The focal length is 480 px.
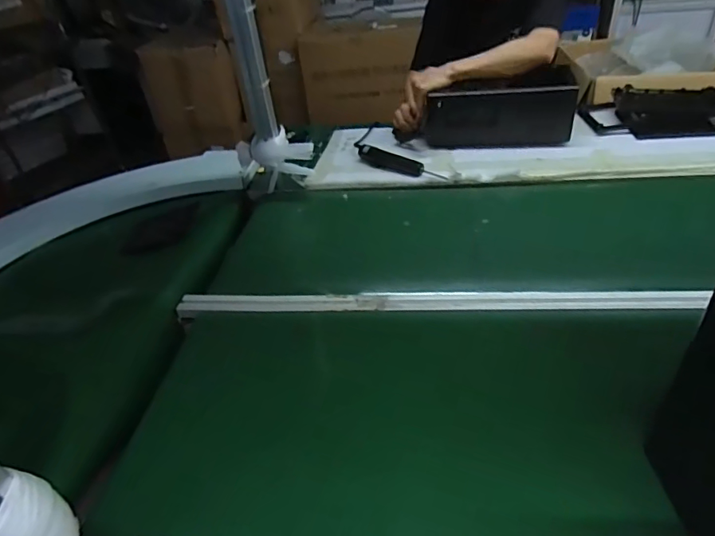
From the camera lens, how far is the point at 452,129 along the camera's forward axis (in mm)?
1252

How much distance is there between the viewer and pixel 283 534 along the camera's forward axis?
2.239 ft

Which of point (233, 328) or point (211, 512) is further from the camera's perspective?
point (233, 328)

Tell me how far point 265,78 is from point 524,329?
0.725 m

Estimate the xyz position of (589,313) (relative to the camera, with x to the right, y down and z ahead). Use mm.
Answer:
(343, 68, 701)

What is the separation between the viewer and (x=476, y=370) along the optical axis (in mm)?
771

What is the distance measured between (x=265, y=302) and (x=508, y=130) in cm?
78.7

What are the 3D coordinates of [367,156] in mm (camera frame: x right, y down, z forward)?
(26, -277, 1221)

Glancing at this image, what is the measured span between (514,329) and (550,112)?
0.666 meters

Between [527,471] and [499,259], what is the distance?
0.374 meters

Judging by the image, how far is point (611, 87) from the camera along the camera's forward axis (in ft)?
4.578

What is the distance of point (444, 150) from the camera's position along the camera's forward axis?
1.269 metres

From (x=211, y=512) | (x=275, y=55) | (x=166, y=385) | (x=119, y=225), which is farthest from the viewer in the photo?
(x=275, y=55)

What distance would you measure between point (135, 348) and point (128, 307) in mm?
108

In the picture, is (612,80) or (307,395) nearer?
(307,395)

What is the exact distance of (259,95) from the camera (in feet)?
3.440

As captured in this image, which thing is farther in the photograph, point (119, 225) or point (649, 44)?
point (649, 44)

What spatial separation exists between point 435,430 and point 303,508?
0.781 feet

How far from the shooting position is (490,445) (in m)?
0.745

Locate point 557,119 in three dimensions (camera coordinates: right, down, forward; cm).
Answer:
(48.5, -35.8, 117.3)

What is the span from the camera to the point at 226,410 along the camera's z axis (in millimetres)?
695

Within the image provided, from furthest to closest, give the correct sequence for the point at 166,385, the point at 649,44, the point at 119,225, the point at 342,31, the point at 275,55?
the point at 275,55
the point at 342,31
the point at 649,44
the point at 119,225
the point at 166,385

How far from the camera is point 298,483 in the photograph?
2.340 ft
